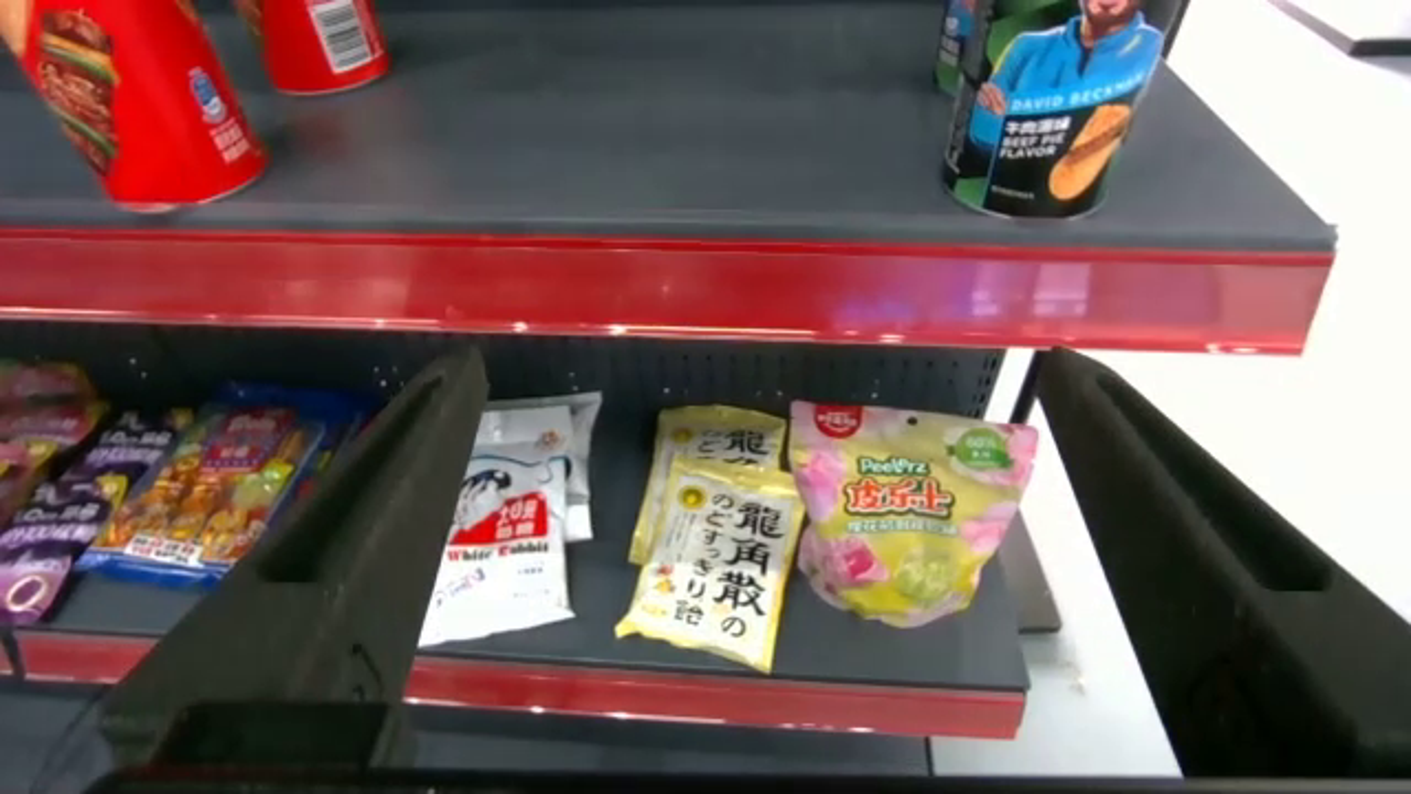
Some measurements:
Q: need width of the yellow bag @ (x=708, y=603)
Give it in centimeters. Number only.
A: 11.8
